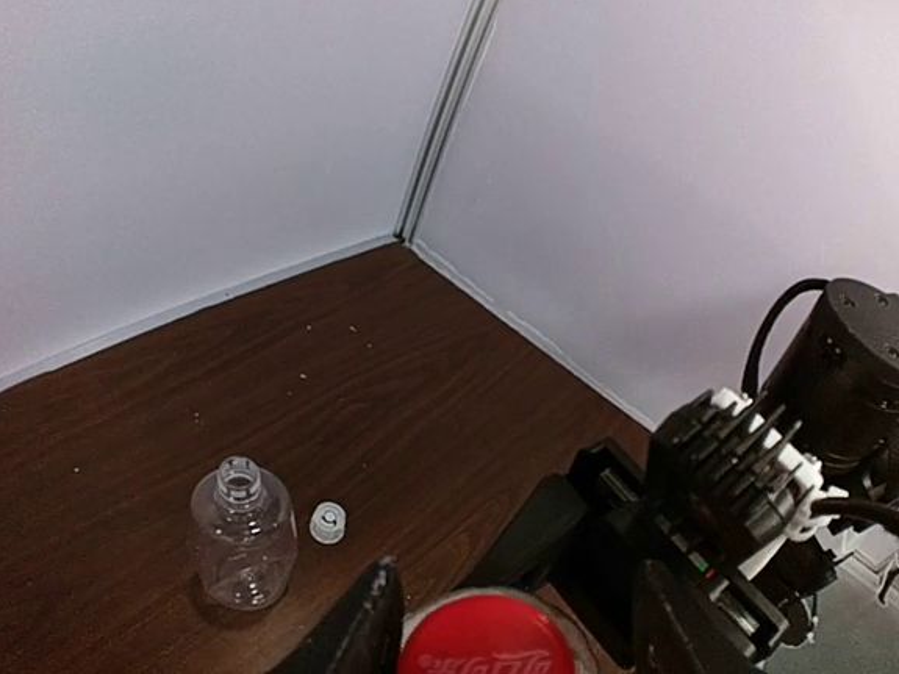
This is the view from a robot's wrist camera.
Input: Suppose a depth sensor's output is colored so far things are bright and near things are dark. Which of the red cap at (x=479, y=634) or the white cap at (x=330, y=516) shows up brighter?
Output: the white cap
Input: Pulled directly away from the camera, would the red cap at (x=479, y=634) lead the way ahead of the bottle at (x=243, y=537)?
Output: no
Input: To move the view from the red cap at (x=479, y=634) over to the white cap at (x=330, y=516), should the camera pan left or right?
Output: left
Input: If crop_x is updated from the red cap at (x=479, y=634)'s center x to the white cap at (x=330, y=516)'s center x, does the crop move toward the right or left?
Output: left
Input: Which side edge of the frame is the bottle at (x=243, y=537) closest to: left or right?
Output: left
Input: Would the white cap at (x=330, y=516) need a longer hook than the bottle at (x=243, y=537) to pull it in to the camera?
Output: yes
